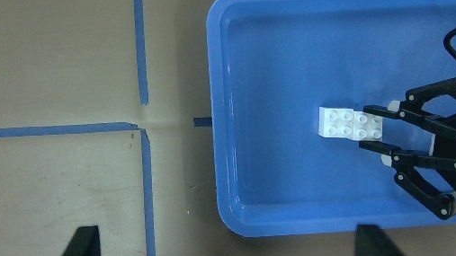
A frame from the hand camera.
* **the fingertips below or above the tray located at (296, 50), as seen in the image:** below
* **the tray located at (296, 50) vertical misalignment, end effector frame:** 57mm up
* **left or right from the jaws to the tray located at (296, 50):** right
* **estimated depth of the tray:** 475mm
